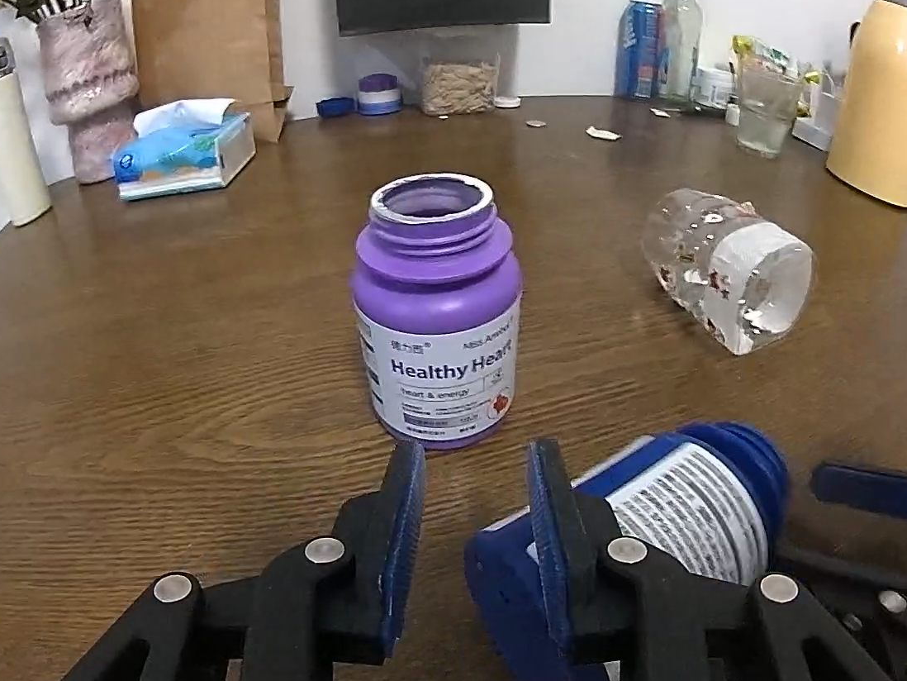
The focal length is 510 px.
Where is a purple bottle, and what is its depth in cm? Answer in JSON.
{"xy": [438, 280], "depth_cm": 16.2}
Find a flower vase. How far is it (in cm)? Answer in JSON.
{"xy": [89, 75], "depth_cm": 43.0}
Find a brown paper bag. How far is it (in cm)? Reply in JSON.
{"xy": [209, 11], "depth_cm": 47.5}
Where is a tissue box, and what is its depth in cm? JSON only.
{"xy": [181, 157], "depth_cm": 42.0}
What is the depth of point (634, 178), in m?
0.456
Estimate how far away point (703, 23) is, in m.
0.699
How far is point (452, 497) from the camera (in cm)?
19.1
